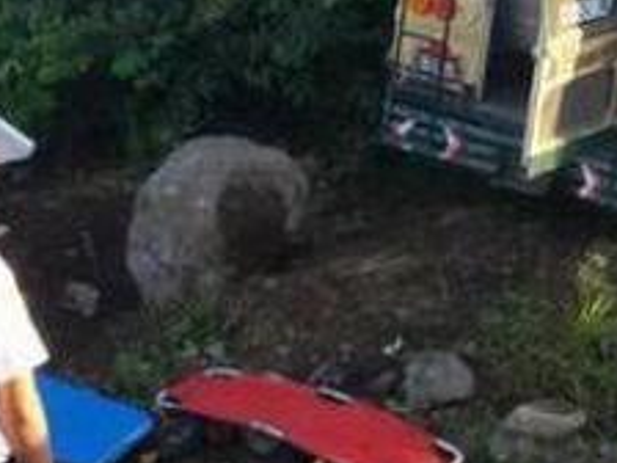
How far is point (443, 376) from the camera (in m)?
9.31
